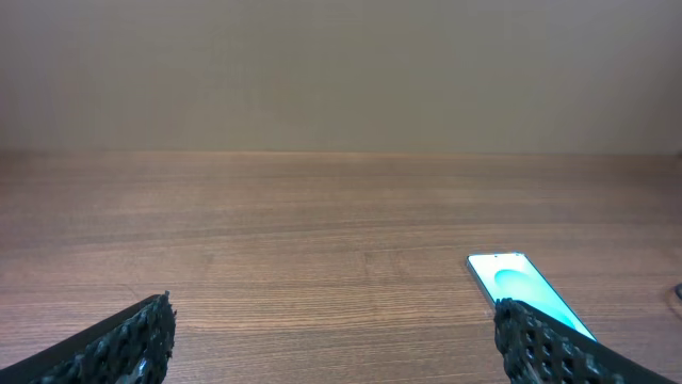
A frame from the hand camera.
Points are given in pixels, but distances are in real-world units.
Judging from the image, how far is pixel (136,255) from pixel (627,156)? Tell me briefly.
Pixel (136,255) and pixel (627,156) are 88.1 cm apart.

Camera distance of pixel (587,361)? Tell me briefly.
Measured from the camera, pixel (587,361) is 6.4 cm away.

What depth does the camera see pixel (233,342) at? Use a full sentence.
From where the picture was taken, pixel (233,342) is about 28.4 cm away.

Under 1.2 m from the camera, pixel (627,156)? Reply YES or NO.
YES

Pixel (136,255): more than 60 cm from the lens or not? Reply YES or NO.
NO

